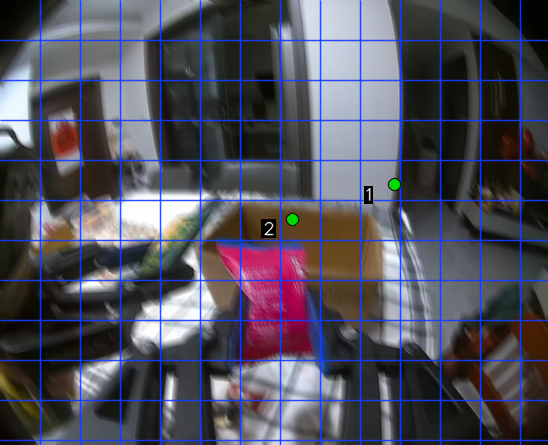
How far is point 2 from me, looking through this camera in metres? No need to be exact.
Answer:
roughly 0.36 m
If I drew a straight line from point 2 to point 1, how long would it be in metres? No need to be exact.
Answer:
roughly 1.24 m
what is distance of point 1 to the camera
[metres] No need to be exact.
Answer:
roughly 1.26 m
